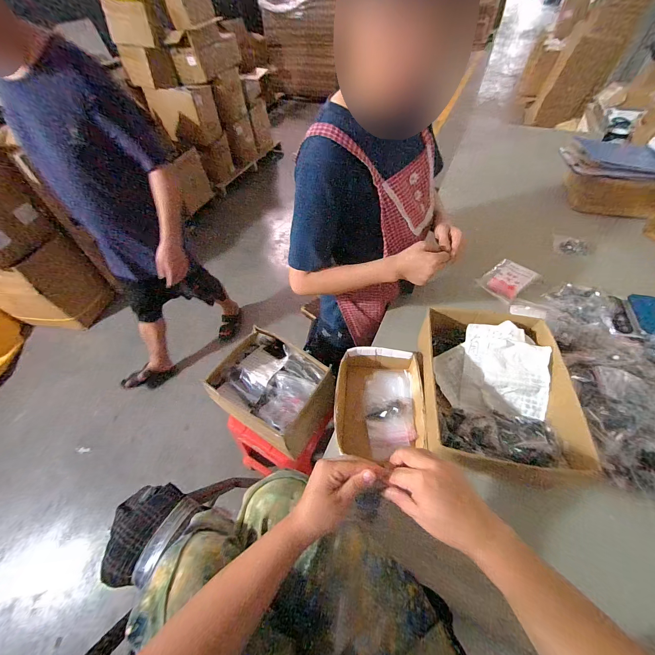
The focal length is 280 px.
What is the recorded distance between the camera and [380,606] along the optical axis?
38.3 centimetres

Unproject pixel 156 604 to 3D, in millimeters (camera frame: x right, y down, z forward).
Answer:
(-207, 336, 342)

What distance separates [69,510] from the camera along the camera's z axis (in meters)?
1.402

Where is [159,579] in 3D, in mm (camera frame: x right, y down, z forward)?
(-213, 319, 356)

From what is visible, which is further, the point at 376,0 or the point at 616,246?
the point at 616,246

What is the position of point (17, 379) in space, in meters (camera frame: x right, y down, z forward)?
(-1.941, 0.326, 1.766)

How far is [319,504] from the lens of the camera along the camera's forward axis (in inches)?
13.37

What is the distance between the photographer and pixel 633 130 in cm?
140.1

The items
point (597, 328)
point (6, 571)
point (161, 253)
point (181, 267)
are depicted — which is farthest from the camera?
point (6, 571)

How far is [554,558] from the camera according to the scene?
490mm

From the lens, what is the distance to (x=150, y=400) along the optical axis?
66.47 inches

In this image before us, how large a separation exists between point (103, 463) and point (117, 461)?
8.2 cm

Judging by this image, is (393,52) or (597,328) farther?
(597,328)

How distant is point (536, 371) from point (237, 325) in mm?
1804

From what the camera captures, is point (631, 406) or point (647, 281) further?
point (647, 281)

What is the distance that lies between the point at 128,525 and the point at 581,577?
1.009 metres

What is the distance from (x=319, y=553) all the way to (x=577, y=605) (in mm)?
286

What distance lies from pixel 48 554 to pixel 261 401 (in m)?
1.456

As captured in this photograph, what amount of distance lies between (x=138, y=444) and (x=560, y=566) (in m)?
1.817

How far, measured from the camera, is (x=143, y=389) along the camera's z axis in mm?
1713

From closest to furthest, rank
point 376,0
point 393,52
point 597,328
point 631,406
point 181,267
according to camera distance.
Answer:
point 376,0 < point 393,52 < point 631,406 < point 597,328 < point 181,267

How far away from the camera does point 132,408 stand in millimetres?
1667

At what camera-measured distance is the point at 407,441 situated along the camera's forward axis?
1.905 ft
